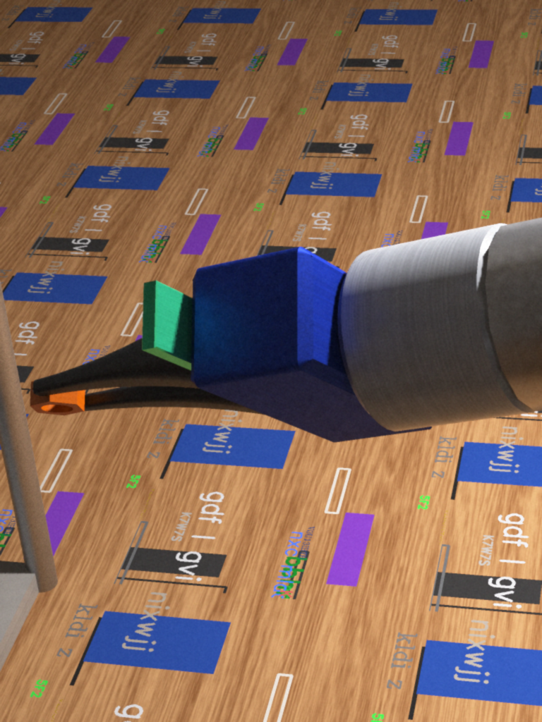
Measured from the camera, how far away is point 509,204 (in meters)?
1.371

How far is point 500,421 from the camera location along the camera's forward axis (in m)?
1.113

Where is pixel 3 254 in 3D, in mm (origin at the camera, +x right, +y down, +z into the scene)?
(-223, -89, 1364)

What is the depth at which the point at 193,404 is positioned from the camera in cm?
63.5

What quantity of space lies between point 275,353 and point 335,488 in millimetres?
534

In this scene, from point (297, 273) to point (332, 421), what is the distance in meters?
0.078

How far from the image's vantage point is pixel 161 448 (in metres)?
1.116

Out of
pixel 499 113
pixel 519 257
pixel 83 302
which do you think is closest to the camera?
pixel 519 257

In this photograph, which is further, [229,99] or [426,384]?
[229,99]

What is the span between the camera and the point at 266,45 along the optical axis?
1.703 metres

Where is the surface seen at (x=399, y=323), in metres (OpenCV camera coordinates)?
(0.042, -0.012, 0.537)

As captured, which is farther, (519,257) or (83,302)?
(83,302)

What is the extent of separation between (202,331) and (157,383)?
0.165ft

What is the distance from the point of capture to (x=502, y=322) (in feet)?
1.702

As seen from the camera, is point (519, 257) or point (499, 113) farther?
point (499, 113)

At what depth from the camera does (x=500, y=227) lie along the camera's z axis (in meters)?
0.540

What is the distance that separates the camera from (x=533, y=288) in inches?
20.25

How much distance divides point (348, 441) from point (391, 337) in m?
0.571

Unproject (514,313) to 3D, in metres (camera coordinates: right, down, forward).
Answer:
(0.077, -0.015, 0.517)

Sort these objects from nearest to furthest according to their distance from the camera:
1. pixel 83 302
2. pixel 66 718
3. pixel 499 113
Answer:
pixel 66 718, pixel 83 302, pixel 499 113

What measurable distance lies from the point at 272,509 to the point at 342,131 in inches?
22.11

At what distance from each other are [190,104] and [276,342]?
1083 millimetres

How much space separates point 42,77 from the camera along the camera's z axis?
1.675m
